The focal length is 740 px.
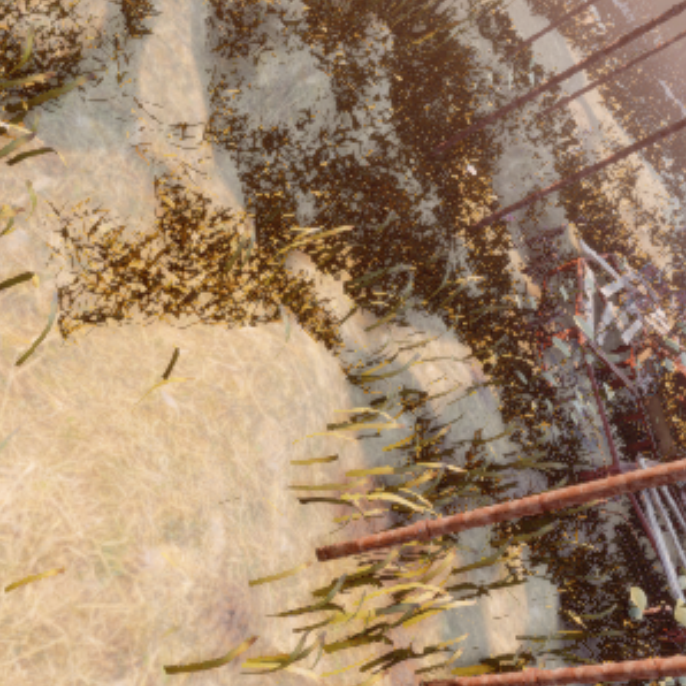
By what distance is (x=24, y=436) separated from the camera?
657 centimetres

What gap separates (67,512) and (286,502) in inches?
115

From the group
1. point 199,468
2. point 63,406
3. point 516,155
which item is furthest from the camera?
point 516,155

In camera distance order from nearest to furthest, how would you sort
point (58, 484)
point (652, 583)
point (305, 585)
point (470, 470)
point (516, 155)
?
point (58, 484) → point (305, 585) → point (470, 470) → point (652, 583) → point (516, 155)

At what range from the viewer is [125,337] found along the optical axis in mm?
8134

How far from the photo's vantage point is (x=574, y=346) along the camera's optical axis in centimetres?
2054

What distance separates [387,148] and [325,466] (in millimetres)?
7470

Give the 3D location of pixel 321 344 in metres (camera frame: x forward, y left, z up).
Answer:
(10.50, 0.35, 0.04)

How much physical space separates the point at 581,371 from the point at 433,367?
7.72 metres

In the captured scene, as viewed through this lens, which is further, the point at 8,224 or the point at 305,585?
the point at 305,585

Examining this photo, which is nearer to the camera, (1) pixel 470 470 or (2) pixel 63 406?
(2) pixel 63 406

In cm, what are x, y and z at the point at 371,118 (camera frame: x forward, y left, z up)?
(1352, -52, 425)

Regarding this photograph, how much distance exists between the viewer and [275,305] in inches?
389

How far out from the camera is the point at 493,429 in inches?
562

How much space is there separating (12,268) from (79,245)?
3.04 ft

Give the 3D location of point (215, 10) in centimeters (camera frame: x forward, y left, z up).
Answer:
(1064, 197, 516)

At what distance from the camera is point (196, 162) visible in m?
10.1

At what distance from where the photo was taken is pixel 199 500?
24.3ft

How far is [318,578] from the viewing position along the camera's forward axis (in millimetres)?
8879

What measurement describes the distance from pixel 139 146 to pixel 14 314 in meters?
3.08

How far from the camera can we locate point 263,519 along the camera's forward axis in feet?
27.0

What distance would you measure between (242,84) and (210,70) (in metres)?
0.78

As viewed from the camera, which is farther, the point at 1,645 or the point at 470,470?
the point at 470,470
